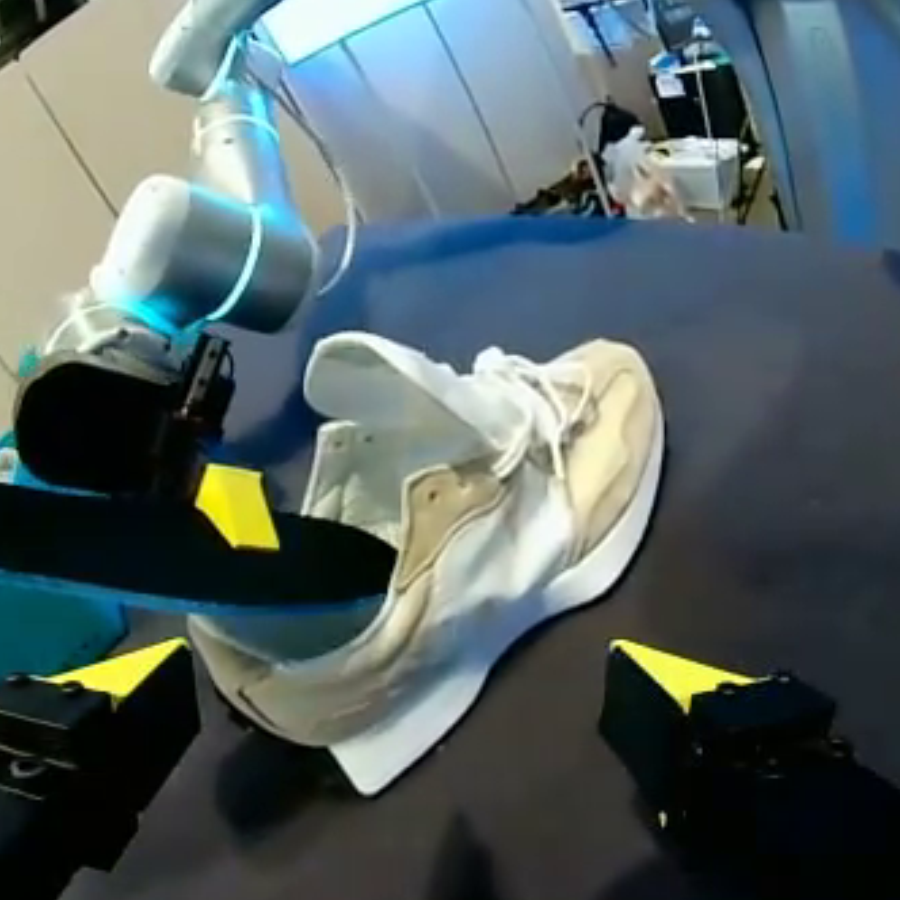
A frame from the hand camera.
If the shoe located at [508, 475] and the white tongue located at [370, 380] were packed into a tray keeping their left-to-right order from the photo, which end would the white tongue located at [370, 380] go in, right or left?
(A) left (B) right
Answer: A
If the shoe located at [508, 475] and the white tongue located at [370, 380] were packed into a tray keeping their left-to-right order from the photo, which end would the shoe located at [508, 475] go in, right or left?
(A) right (B) left
Answer: A
